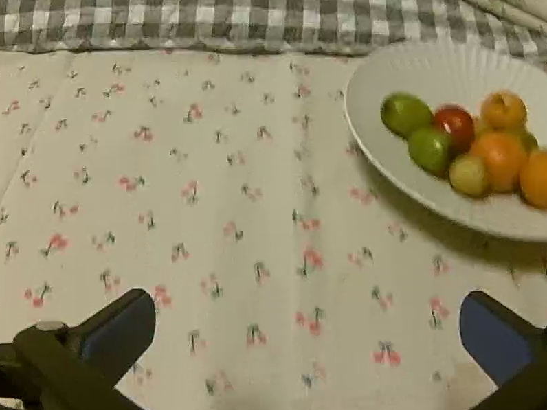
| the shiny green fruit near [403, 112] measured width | 0.030 m |
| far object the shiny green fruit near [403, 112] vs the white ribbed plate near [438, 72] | the white ribbed plate |
